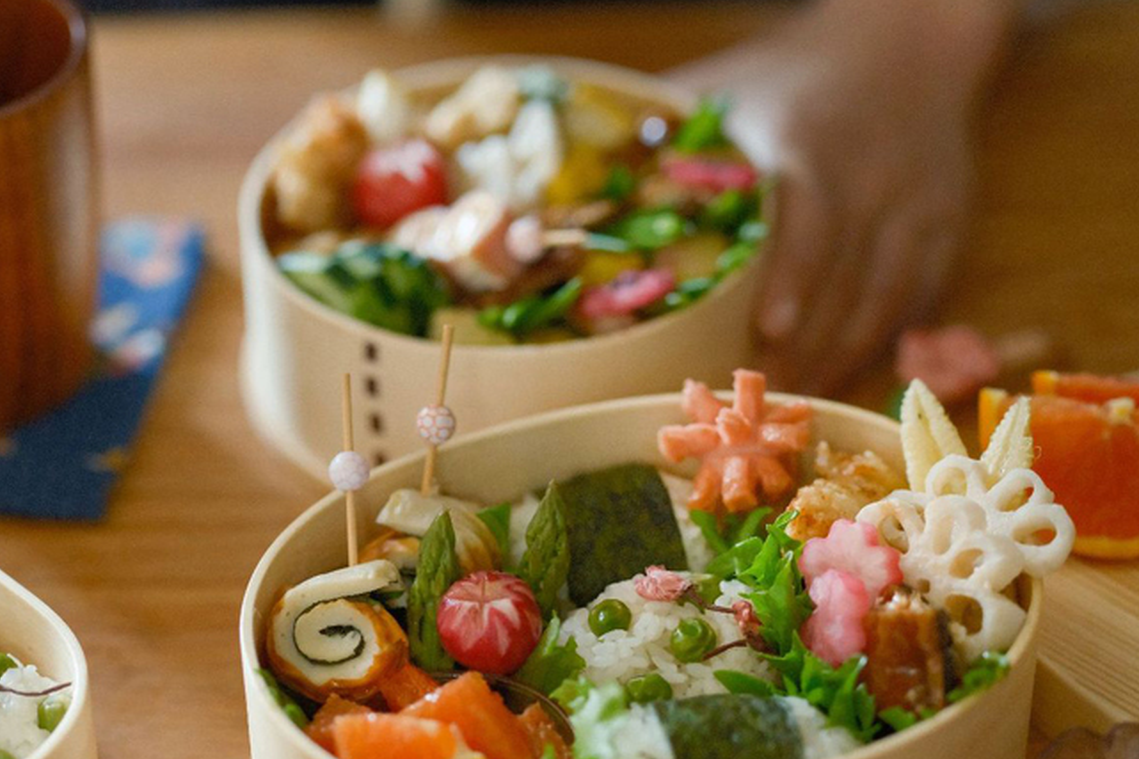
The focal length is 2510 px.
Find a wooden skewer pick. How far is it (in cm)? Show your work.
Location: (438, 416)
Opposite edges: (425, 495), (450, 324)
Apparent span = √((450 - 425)² + (495 - 324)²) = 173 px
Actual span ≈ 4.0 cm
Depth = focal length · actual span / apparent span = 2510 · 4.0 / 173 = 58.0 cm
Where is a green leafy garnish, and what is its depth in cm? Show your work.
Location: (370, 283)
Opposite edges: (278, 260), (446, 303)
Apparent span = √((446 - 278)² + (303 - 260)²) = 173 px
Actual span ≈ 4.6 cm
Depth = focal length · actual span / apparent span = 2510 · 4.6 / 173 = 66.7 cm
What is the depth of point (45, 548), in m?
0.659
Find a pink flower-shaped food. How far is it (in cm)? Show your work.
Location: (738, 445)
Opposite edges: (661, 429), (796, 457)
Apparent span = √((796 - 661)² + (457 - 429)²) = 138 px
Actual span ≈ 3.3 cm
Depth = focal length · actual span / apparent span = 2510 · 3.3 / 138 = 60.0 cm
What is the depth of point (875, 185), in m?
0.753
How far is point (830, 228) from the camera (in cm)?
72.8
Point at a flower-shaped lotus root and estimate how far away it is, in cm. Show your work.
Location: (955, 566)
Opposite edges: (898, 493), (1013, 640)
Apparent span = √((1013 - 898)² + (640 - 493)²) = 187 px
Actual span ≈ 4.1 cm
Depth = focal length · actual span / apparent span = 2510 · 4.1 / 187 = 55.0 cm
